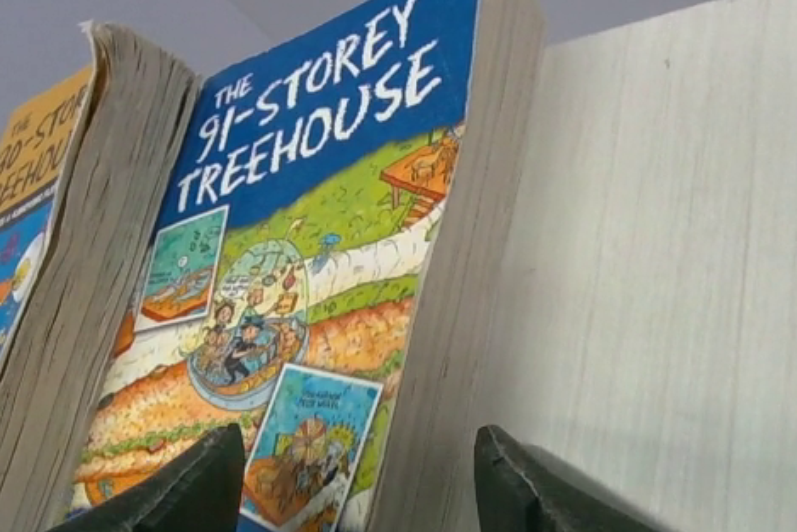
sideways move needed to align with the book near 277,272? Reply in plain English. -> About 0.023 m left.
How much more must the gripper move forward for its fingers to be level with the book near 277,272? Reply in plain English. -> About 0.054 m.
